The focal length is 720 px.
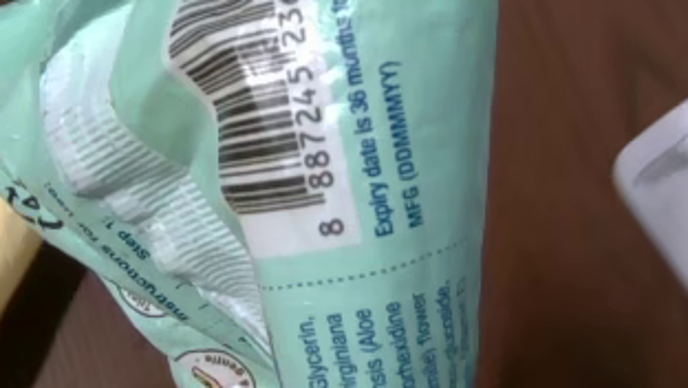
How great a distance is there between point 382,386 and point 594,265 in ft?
0.96

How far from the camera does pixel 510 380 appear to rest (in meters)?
0.30

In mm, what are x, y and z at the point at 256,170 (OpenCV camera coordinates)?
(-7, -2, 55)

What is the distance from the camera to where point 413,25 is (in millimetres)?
54

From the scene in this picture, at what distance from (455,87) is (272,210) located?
0.02 meters

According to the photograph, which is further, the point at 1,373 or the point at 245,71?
the point at 1,373

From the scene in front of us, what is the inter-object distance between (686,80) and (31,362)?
0.34m

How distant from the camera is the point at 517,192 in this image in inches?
13.13

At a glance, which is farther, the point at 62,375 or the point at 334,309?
the point at 62,375

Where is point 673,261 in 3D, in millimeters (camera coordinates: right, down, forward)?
(153, 31, 330)

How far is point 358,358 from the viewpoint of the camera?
0.06 metres

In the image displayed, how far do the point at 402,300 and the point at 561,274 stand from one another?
0.928 feet

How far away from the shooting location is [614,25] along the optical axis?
1.251 ft

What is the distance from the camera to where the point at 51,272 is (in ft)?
0.93

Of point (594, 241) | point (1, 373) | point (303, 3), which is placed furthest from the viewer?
point (594, 241)

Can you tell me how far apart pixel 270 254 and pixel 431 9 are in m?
0.02

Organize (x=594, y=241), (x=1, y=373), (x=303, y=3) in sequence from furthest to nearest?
(x=594, y=241)
(x=1, y=373)
(x=303, y=3)

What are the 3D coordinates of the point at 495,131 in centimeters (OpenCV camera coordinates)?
(7.3, -3.0, 34.4)

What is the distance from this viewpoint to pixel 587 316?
316mm

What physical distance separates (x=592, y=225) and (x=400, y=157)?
0.30m

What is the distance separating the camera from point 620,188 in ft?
1.12

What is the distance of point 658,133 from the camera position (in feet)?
0.99

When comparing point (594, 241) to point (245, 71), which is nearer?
point (245, 71)
